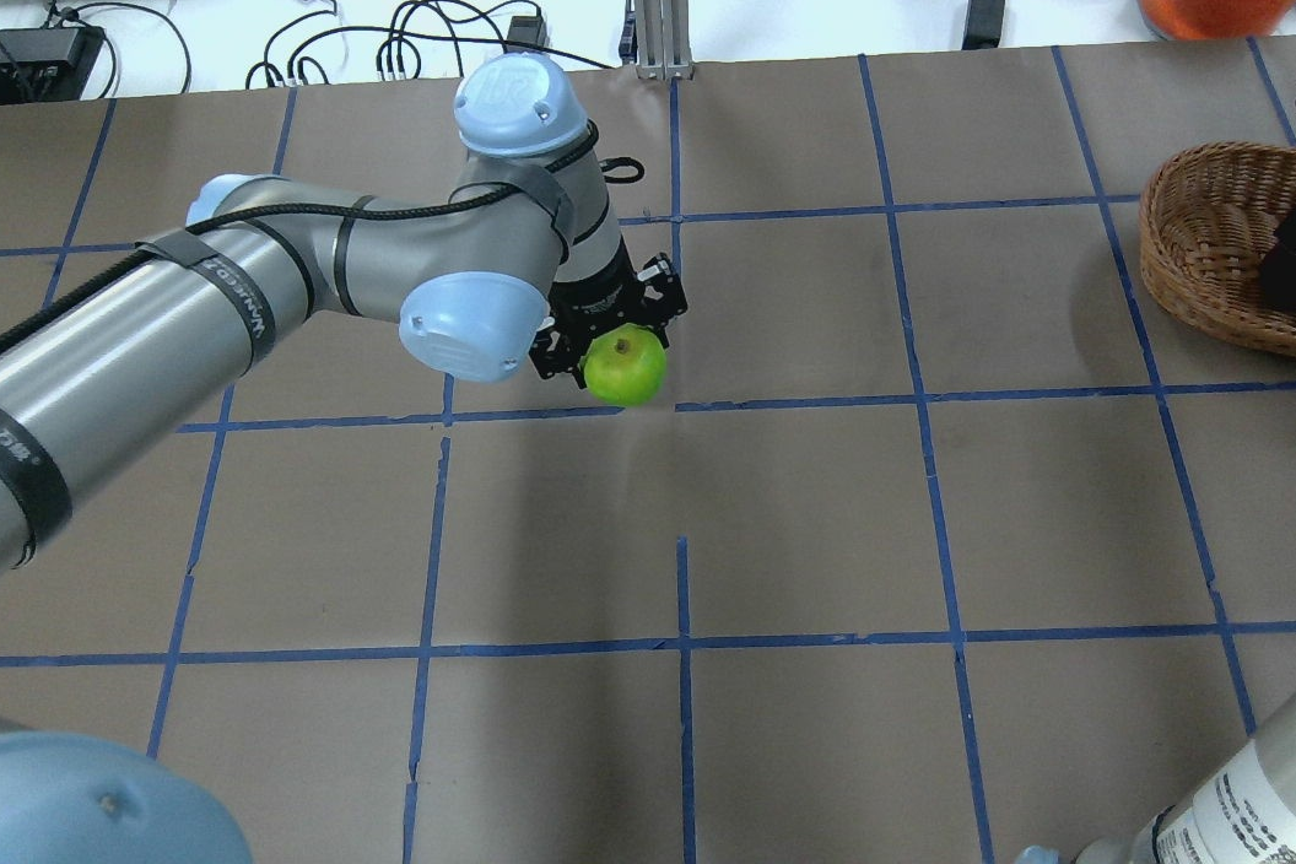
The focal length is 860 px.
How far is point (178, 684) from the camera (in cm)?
79.7
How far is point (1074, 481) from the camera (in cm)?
83.1
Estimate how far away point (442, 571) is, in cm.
82.8
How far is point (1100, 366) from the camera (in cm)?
87.4
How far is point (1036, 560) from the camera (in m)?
0.799
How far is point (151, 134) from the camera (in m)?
1.089
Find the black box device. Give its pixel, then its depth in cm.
(20, 65), 122.6 cm
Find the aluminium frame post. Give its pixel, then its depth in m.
(662, 19), 0.986 m
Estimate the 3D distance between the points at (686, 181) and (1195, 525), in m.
0.636
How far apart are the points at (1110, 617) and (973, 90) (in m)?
0.636
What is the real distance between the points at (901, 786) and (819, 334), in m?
0.442
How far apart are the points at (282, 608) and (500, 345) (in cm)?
48.7
